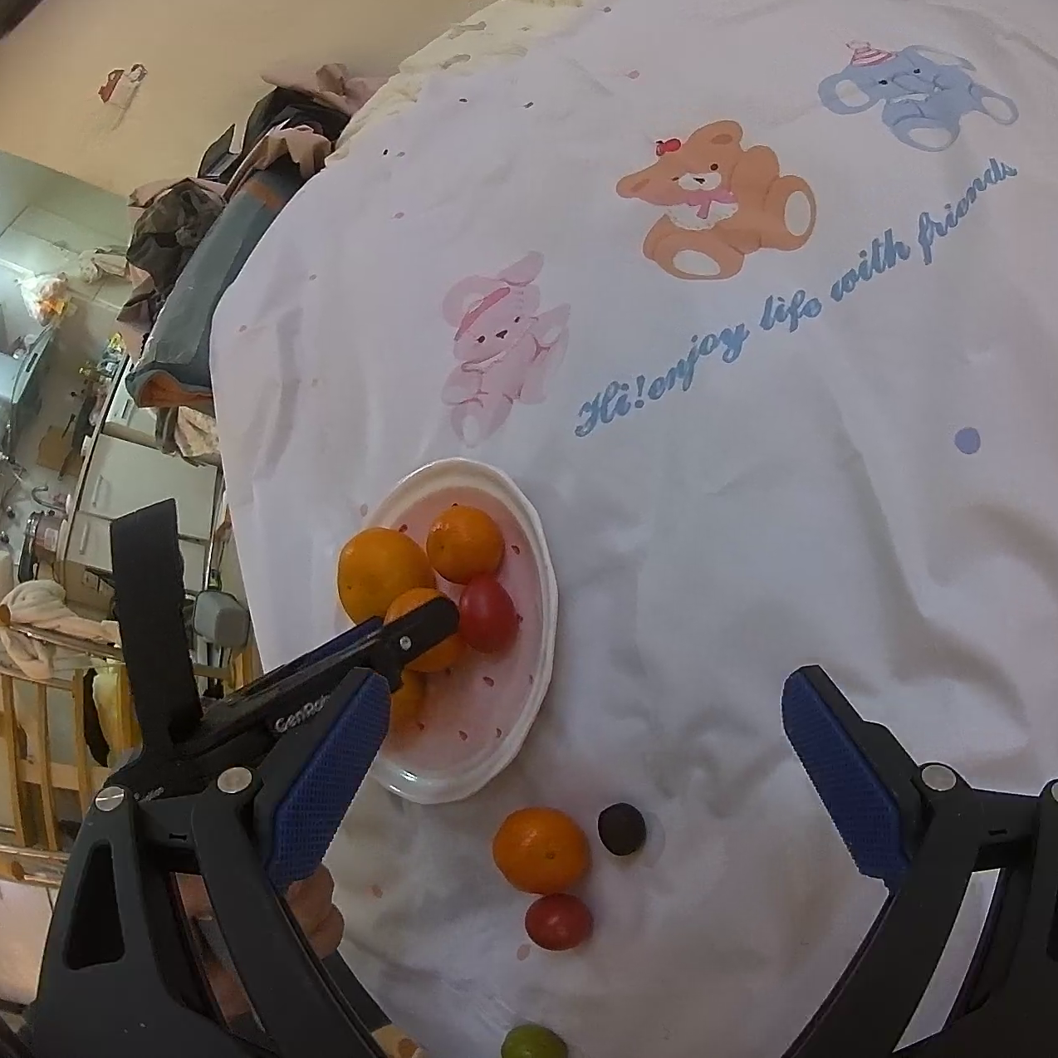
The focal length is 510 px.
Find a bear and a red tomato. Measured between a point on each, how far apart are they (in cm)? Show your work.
Bear: at (728, 201), depth ~ 23.5 cm
Red tomato: at (488, 621), depth ~ 24.7 cm
Offset in the image plane ~ 26.1 cm
Depth offset = 24.7 - 23.5 = 1.2 cm
Total distance = sqrt(offset in the image plane**2 + depth offset**2) = sqrt(26.1**2 + 1.2**2) = 26.1 cm
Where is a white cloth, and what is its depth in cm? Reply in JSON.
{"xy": [903, 542], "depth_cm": 15.8}
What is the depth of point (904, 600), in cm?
15.5
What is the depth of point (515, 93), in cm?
40.2
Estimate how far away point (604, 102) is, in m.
0.316
